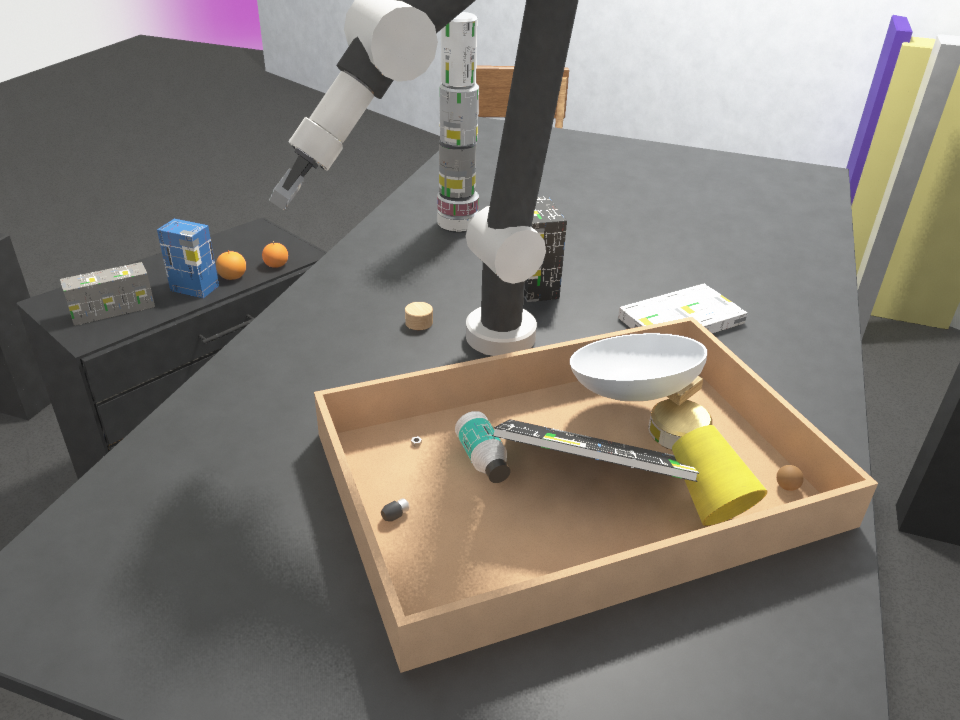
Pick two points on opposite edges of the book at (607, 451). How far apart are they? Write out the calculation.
Real span ≈ 24.5 cm
Endpoints: (495, 426), (697, 471)
Span in the image = √((697 − 495)² + (471 − 426)²) = 207 px
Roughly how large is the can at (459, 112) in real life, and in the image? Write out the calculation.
Real span ≈ 10.5 cm
Endpoints: (459, 89), (459, 146)
Span in the image = 146 − 89 = 57 px
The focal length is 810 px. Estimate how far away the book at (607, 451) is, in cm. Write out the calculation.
Distance = focal length × real span / span in the image = 810 × 24.5 / 207 = 95.9 cm
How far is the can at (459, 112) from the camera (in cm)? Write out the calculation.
Distance = focal length × real span / span in the image = 810 × 10.5 / 57 = 149.2 cm
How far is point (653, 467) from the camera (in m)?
0.95
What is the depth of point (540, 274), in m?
1.42
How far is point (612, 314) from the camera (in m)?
1.42
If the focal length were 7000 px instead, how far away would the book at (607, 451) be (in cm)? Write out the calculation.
Distance = focal length × real span / span in the image = 7000 × 24.5 / 207 = 828.5 cm
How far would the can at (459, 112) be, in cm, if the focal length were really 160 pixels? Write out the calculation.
Distance = focal length × real span / span in the image = 160 × 10.5 / 57 = 29.5 cm
